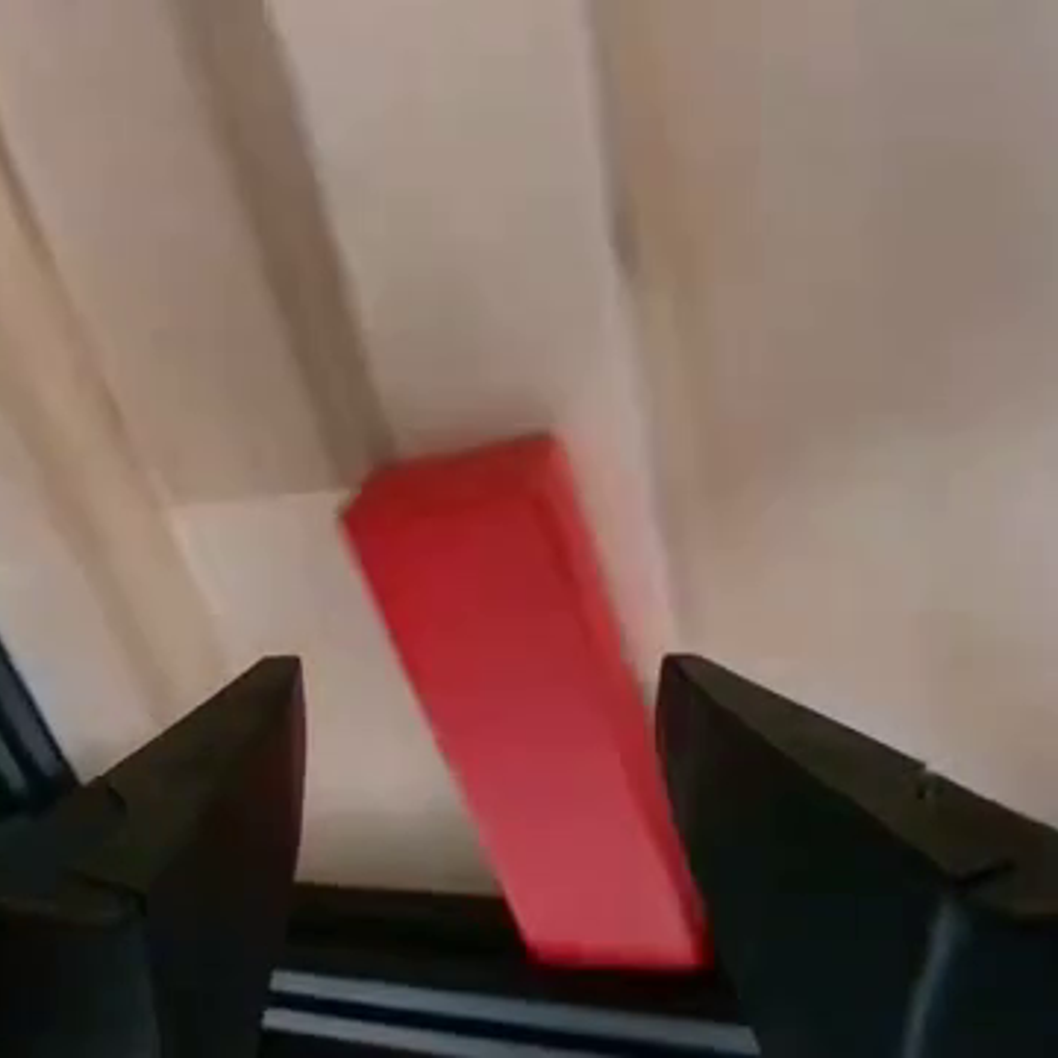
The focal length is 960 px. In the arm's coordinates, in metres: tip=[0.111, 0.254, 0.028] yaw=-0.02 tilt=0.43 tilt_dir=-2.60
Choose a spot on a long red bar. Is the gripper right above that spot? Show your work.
Long red bar: pixel (524, 700)
Where the gripper would land: (544, 583)
Error right in the picture: about -0.002 m
Error up in the picture: about -0.021 m
Picture right, in the arm's axes = (cos(yaw), sin(yaw)) = (cos(-0.02), sin(-0.02)) = (1.000, -0.020)
Picture up, in the arm's axes = (-sin(yaw), cos(yaw)) = (0.020, 1.000)
Move = error right * picture right + error up * picture up = -0.002 * (1.000, -0.020) + (-0.021) * (0.020, 1.000) = (-0.002, -0.021) m
Target = tip + move = (0.111, 0.254) + (-0.002, -0.021) = (0.109, 0.233) m
Distance to move = sqrt((-0.002)^2 + (-0.021)^2) = 0.021 m
Lined up (within 0.02 m)? 0.021 >= 0.02, so no
